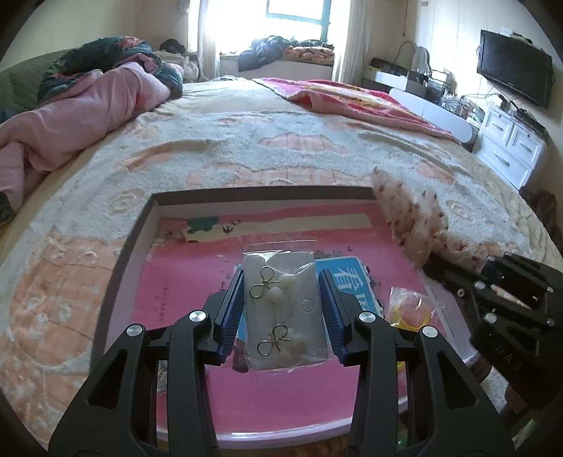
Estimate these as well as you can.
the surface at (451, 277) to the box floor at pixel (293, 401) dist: 131 millimeters
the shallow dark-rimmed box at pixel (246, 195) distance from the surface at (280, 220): 47 millimeters
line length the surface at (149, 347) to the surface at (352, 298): 88 millimeters
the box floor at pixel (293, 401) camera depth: 111 millimeters
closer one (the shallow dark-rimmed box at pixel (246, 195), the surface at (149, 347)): the surface at (149, 347)
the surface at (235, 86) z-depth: 1042 millimeters
